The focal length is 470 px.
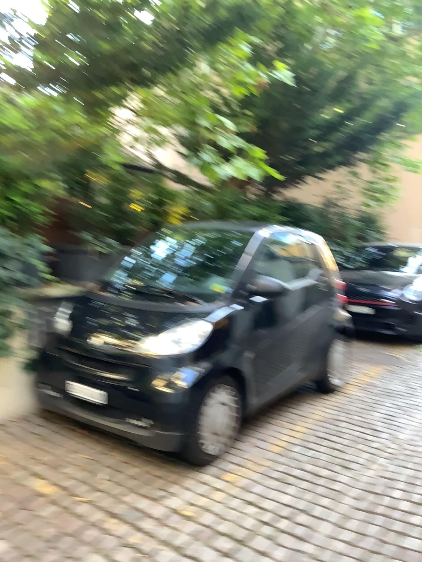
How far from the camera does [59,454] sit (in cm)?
281

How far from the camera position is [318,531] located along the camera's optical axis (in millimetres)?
2215

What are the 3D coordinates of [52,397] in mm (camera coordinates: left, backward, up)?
(1007, -2996, -785)

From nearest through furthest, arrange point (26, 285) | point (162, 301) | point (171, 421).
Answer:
1. point (171, 421)
2. point (162, 301)
3. point (26, 285)

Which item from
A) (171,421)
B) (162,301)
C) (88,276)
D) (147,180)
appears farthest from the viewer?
(147,180)

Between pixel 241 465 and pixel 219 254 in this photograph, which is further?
pixel 219 254

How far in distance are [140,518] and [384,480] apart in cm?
139

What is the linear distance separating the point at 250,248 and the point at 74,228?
1.68 metres

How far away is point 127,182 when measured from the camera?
4.64 meters

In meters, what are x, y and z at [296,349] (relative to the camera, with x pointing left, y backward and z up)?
(-0.73, -3.92, -0.62)

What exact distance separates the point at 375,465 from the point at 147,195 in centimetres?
337

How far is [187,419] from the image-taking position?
2.71 meters

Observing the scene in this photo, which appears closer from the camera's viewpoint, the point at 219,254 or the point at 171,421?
the point at 171,421

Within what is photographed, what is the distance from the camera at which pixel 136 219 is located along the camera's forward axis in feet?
16.0

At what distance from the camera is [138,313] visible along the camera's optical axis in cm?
289

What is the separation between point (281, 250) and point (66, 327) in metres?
2.03

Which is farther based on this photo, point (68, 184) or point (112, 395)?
point (68, 184)

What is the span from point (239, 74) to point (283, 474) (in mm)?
3663

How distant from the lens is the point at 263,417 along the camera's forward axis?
3.57m

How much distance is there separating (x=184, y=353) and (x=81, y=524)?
39.1 inches

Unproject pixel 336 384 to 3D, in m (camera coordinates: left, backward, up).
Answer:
(-1.17, -4.36, -1.02)

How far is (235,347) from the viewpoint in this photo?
3.19 metres

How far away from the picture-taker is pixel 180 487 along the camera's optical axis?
2.52 meters
